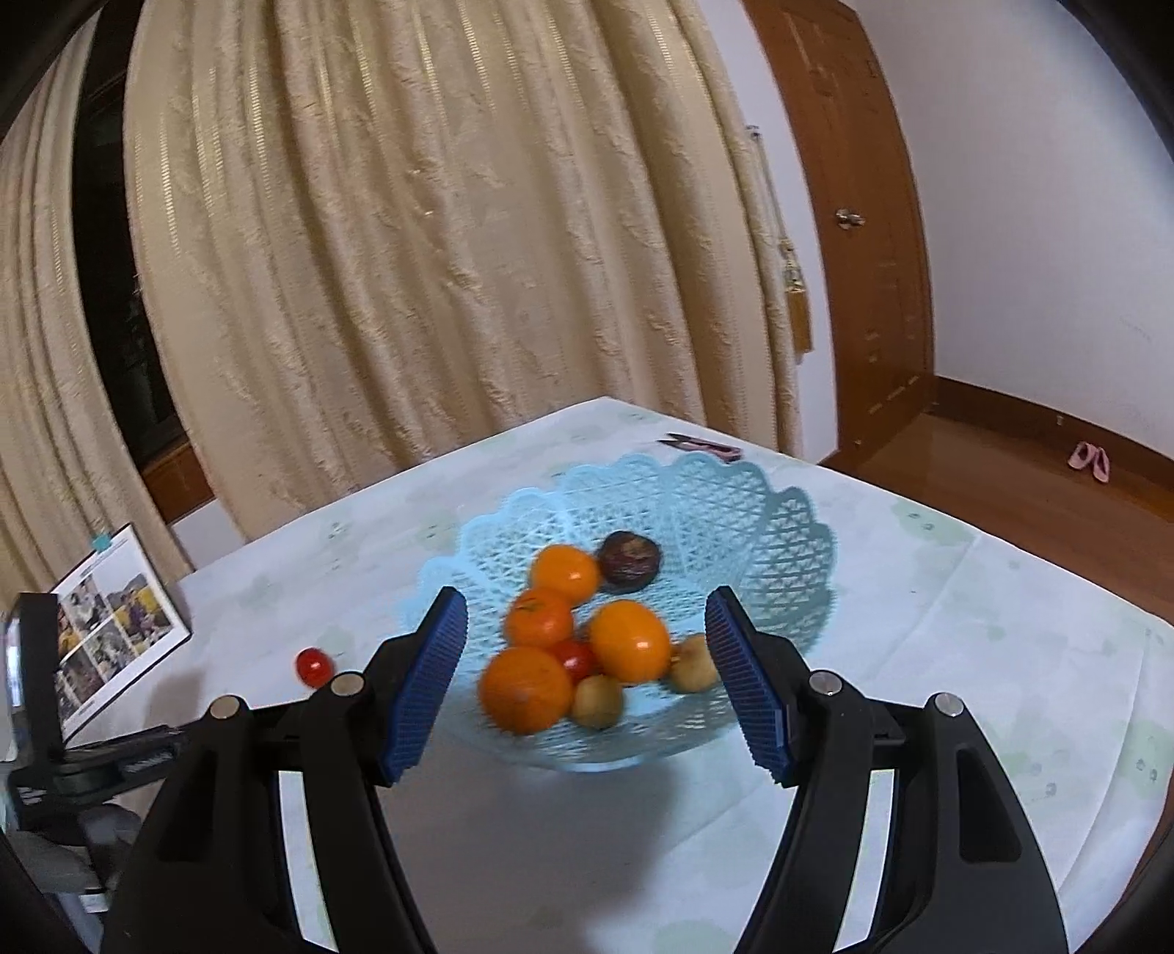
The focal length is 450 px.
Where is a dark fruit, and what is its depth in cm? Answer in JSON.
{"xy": [629, 558], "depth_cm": 25.6}
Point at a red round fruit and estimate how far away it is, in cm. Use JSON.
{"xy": [315, 671], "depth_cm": 23.8}
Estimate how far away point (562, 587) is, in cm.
24.6
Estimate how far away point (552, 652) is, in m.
0.205
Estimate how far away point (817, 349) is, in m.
1.226
